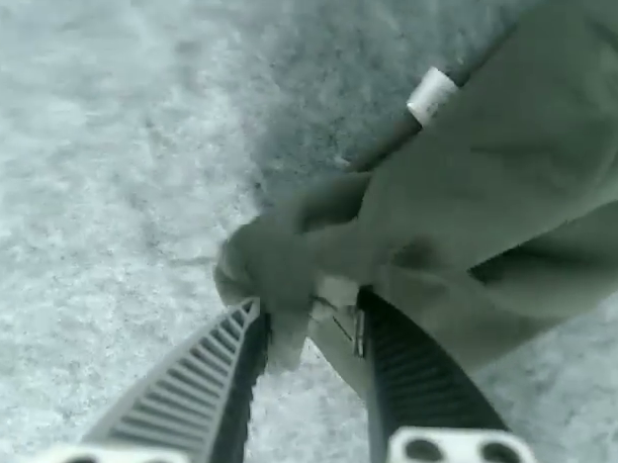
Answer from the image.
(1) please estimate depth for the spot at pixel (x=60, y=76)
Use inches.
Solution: 5.8
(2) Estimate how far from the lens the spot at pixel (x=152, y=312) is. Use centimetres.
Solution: 18.3
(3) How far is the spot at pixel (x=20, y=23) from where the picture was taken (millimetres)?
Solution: 141
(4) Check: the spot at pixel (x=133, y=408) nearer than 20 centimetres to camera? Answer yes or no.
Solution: Yes.
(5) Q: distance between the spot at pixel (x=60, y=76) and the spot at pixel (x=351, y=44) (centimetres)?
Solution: 9.4
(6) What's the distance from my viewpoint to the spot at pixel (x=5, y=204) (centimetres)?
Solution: 16.3
